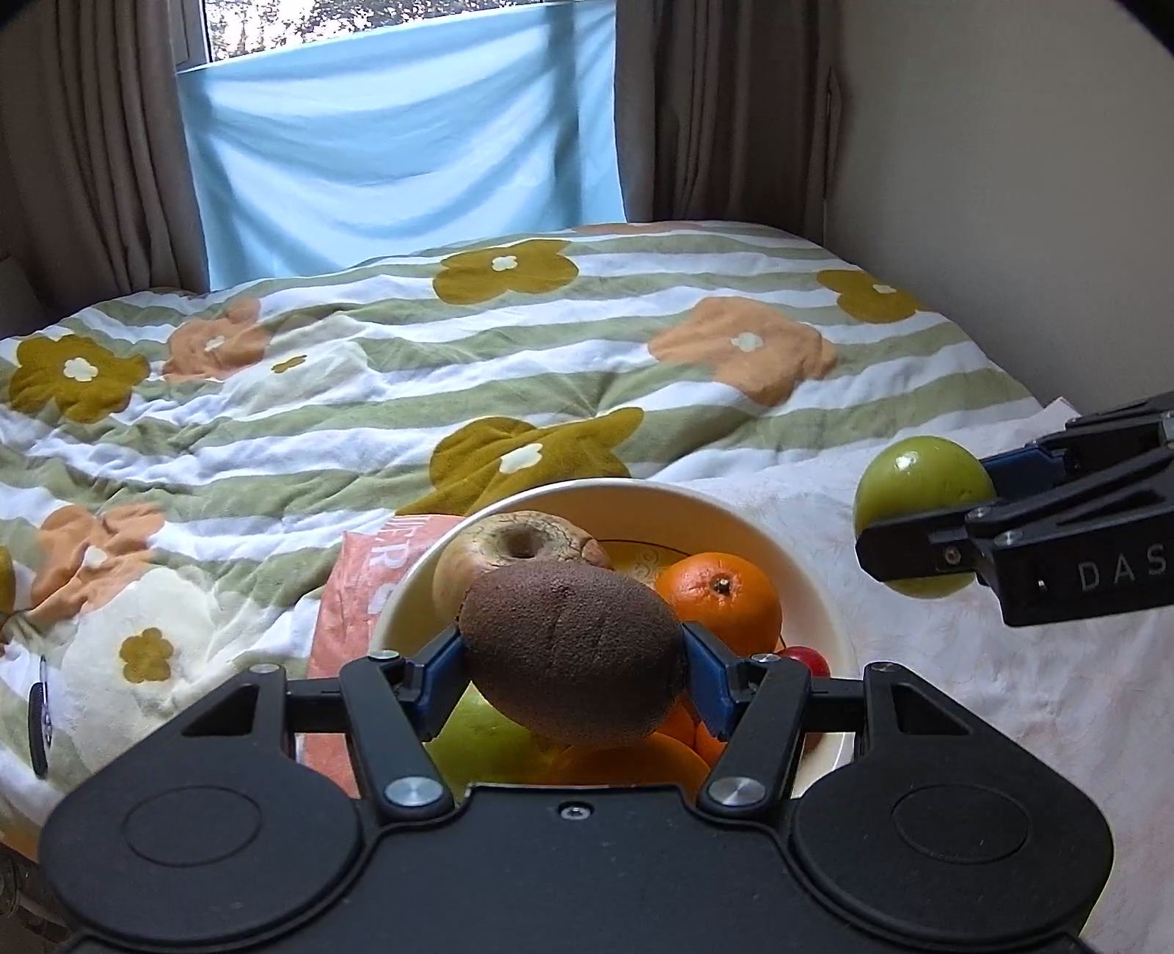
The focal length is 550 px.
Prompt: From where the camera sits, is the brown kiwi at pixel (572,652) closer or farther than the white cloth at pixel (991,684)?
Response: Closer.

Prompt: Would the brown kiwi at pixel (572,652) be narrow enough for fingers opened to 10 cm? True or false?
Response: True.

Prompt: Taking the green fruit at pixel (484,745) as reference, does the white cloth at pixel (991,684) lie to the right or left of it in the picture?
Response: Right.

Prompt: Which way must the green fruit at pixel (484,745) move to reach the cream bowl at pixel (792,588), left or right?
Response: Right.

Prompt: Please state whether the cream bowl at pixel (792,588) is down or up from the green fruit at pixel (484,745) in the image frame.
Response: Up.

